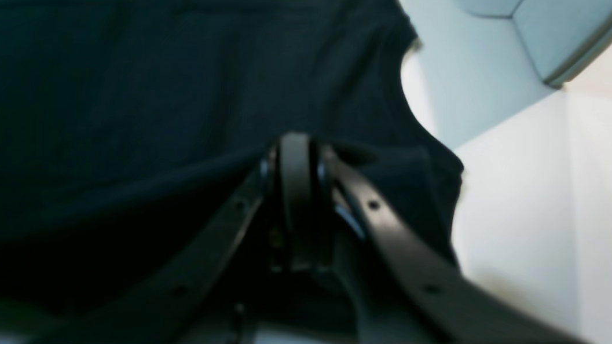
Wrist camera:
Input: Is the T-shirt at (110, 74) or is the spot at (15, 149) the farther one from the camera?
Output: the T-shirt at (110, 74)
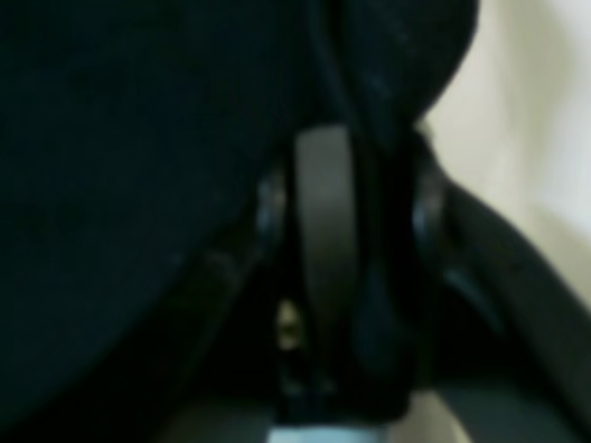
Input: Is the spot at (587, 337) or is the spot at (566, 115) the farther one from the camera?
Output: the spot at (566, 115)
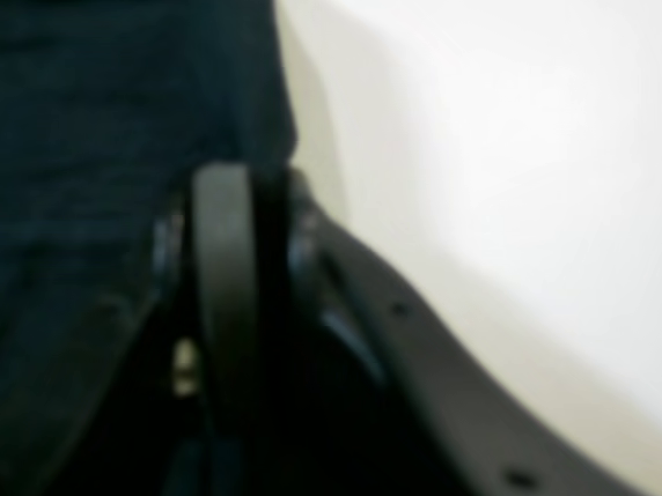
Input: Is the spot at (108, 379) or is the spot at (637, 97) the farther one from the camera?
Output: the spot at (637, 97)
